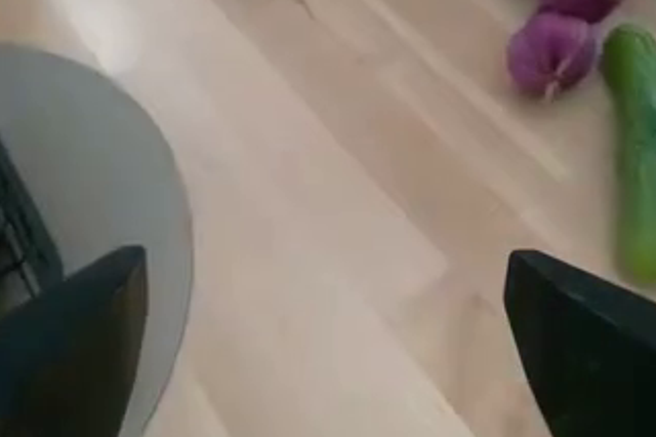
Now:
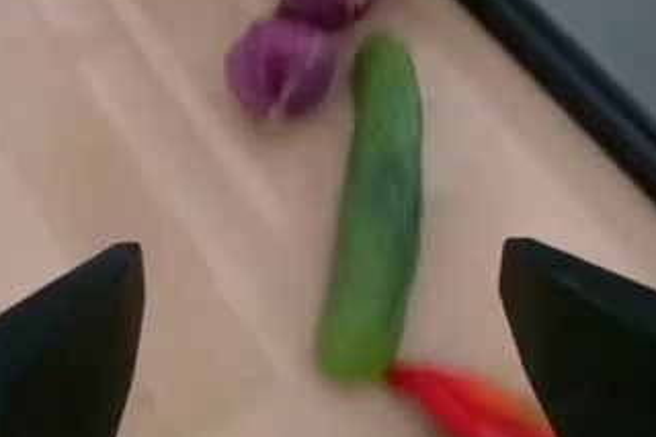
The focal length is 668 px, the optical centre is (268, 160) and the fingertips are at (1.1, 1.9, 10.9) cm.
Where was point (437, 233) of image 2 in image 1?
out of view
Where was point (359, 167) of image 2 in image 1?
[631, 122]
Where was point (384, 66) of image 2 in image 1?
[634, 47]
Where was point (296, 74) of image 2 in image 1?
[570, 54]
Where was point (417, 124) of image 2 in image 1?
out of view
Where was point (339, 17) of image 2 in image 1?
[599, 9]
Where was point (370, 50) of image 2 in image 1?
[616, 39]
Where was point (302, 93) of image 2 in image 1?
[573, 70]
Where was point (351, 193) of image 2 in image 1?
[629, 140]
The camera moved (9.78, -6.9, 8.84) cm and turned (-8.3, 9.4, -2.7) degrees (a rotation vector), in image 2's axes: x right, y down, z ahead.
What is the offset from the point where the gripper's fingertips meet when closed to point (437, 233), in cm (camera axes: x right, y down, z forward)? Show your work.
In image 1: out of view, so can't triangulate
Estimated depth ≈ 30.2 cm
Right of the camera = (x - centre x) * depth / focal length = (437 - 268) * 30.2 / 668 = 7.6 cm
Down from the camera = (y - centre y) * depth / focal length = (233 - 160) * 30.2 / 668 = 3.3 cm
From the fingertips = (right, down, depth) - fingertips = (7.6, 3.3, 30.2) - (1.1, 1.9, 10.9) = (6.5, 1.4, 19.3) cm
Would the fingertips close on that exact spot? no
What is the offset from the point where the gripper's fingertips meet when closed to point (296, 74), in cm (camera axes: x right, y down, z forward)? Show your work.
In image 1: (570, 54)
Lens distortion: small
Without the rotation = (570, 54) rotated by (8.3, -9.4, 2.7) degrees = (460, -27)
Parallax in x = 460 - 296 = 164 px
Pixels from centre = 460 - 268 = 192 px
Depth = (focal length * move right - pixels from centre * move ahead) / parallax = (668 * 9.78 - 192 * 8.84) / 164 = (6533.04 - 1697.28) / 164 = 4835.76 / 164 = 29.5 cm
Right of the camera = (x - centre x) * depth / focal length = (296 - 268) * 29.5 / 668 = 1.2 cm
Down from the camera = (y - centre y) * depth / focal length = (74 - 160) * 29.5 / 668 = -3.8 cm
From the fingertips = (right, down, depth) - fingertips = (1.2, -3.8, 29.5) - (1.1, 1.9, 10.9) = (0.1, -5.7, 18.6) cm
Would the fingertips close on that exact spot? no
